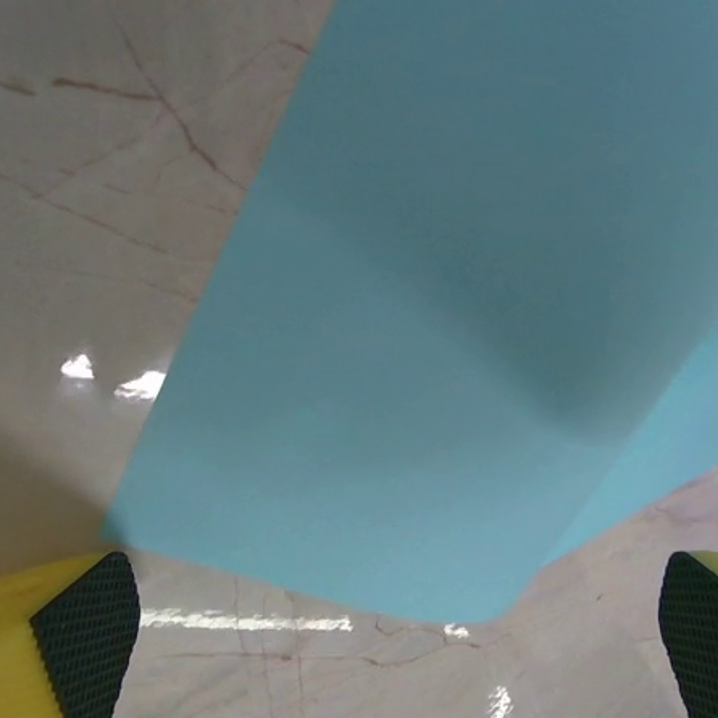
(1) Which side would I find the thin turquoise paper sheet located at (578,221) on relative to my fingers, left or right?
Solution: That's right.
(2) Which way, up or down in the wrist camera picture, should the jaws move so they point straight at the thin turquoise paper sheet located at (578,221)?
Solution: Needs to go up.
